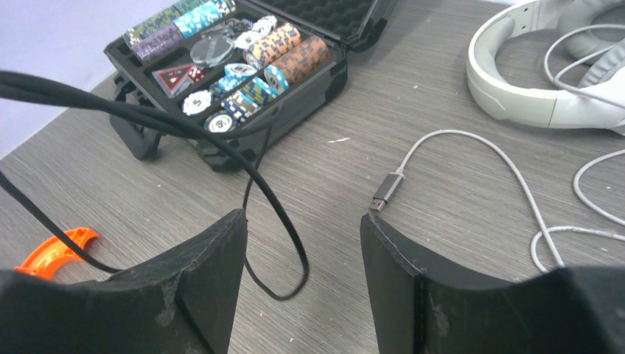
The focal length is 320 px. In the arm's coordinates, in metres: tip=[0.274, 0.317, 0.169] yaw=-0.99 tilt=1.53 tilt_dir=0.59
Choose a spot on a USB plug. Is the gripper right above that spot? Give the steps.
USB plug: pixel (389, 186)
Where the gripper would land: (336, 310)
Gap right in the image ≈ 0.060 m
Gap up in the image ≈ 0.109 m
Image right, in the arm's axes = (cos(yaw), sin(yaw)) = (cos(-0.99), sin(-0.99)) = (0.549, -0.836)
Image up, in the arm's axes = (-sin(yaw), cos(yaw)) = (0.836, 0.549)
Move = gap right * image right + gap up * image up = 0.060 * (0.549, -0.836) + 0.109 * (0.836, 0.549) = (0.124, 0.010) m
Target = tip + move = (0.274, 0.317) + (0.124, 0.010) = (0.398, 0.327) m
Length of the move = sqrt(0.124^2 + 0.010^2) = 0.124 m
Lined up (within 0.02 m)? 0.124 >= 0.02, so no
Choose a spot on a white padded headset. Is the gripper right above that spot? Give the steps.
White padded headset: pixel (587, 106)
Where the gripper would land: (336, 310)
Gap right in the image ≈ 0.231 m
Gap up in the image ≈ 0.138 m
Image right, in the arm's axes = (cos(yaw), sin(yaw)) = (cos(-0.99), sin(-0.99)) = (0.549, -0.836)
Image up, in the arm's axes = (-sin(yaw), cos(yaw)) = (0.836, 0.549)
Move = gap right * image right + gap up * image up = 0.231 * (0.549, -0.836) + 0.138 * (0.836, 0.549) = (0.242, -0.117) m
Target = tip + move = (0.274, 0.317) + (0.242, -0.117) = (0.516, 0.200) m
Length of the move = sqrt(0.242^2 + (-0.117)^2) = 0.269 m
Lined up (within 0.02 m)? 0.269 >= 0.02, so no
